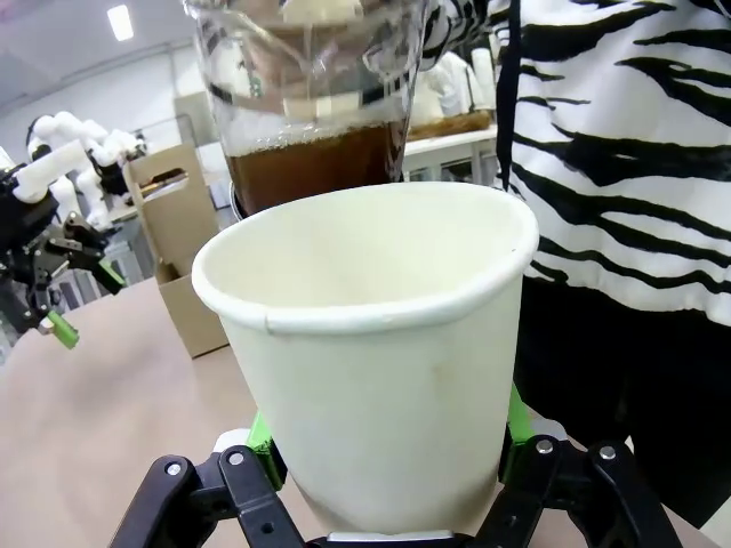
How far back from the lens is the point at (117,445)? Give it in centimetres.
Approximately 31.6 cm.
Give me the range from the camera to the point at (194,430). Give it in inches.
The point at (194,430) sits about 12.8 in away.
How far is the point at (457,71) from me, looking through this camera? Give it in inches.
The camera is 147.9 in from the point at (457,71).
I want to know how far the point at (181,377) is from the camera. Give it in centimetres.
Its depth is about 40.7 cm.
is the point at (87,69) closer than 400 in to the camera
yes
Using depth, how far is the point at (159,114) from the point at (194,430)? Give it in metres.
Looks like 6.257 m.
